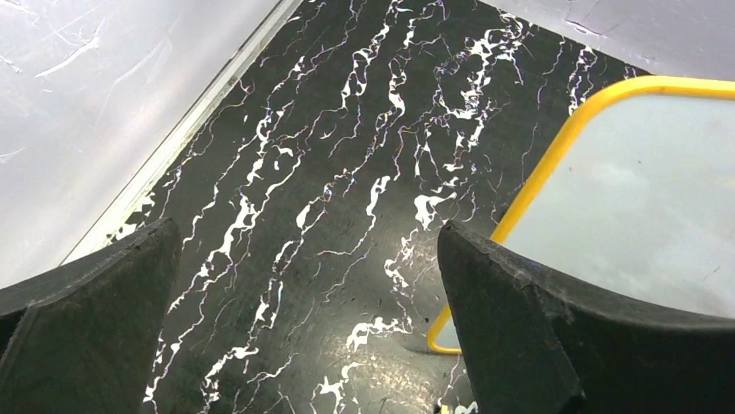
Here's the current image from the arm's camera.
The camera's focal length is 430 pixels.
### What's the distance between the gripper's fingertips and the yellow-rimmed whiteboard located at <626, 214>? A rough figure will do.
191 mm

